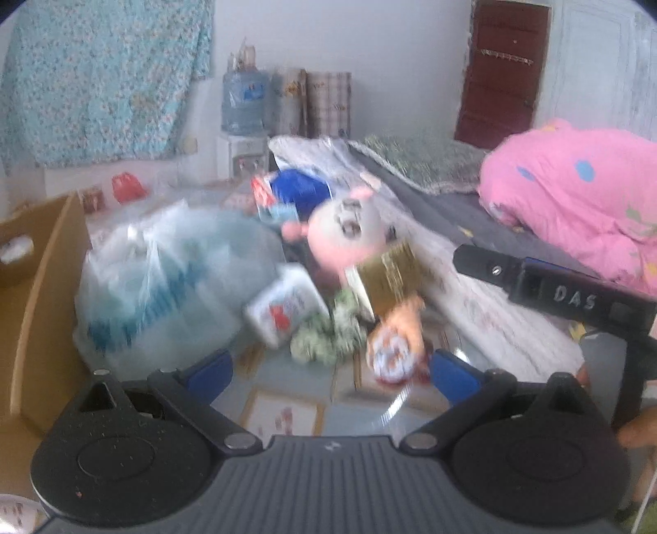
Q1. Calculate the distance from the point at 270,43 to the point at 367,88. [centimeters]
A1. 84.5cm

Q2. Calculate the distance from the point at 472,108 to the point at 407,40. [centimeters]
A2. 100.6cm

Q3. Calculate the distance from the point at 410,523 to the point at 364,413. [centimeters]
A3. 23.2cm

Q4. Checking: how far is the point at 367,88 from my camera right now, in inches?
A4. 80.4in

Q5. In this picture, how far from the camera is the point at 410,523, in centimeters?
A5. 3.8cm

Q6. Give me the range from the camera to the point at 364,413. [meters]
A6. 0.257m

